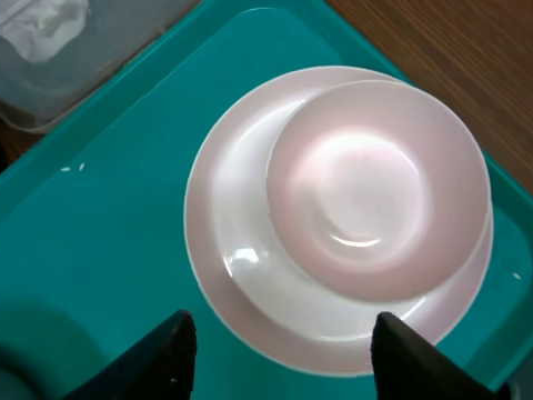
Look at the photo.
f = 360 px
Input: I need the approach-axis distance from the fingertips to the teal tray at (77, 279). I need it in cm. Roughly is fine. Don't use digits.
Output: Twelve centimetres
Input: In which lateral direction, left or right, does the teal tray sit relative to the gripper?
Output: Left
